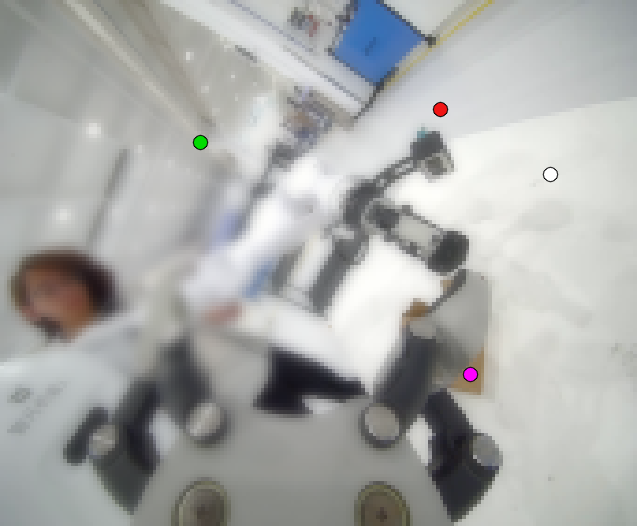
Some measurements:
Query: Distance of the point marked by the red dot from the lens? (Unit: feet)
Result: 6.5 ft
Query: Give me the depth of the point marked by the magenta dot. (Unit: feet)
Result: 1.1 ft
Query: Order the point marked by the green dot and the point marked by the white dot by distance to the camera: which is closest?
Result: The point marked by the white dot
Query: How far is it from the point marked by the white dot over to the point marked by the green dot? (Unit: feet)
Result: 19.8 ft
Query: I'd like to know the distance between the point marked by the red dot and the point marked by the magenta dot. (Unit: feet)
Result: 7.7 ft
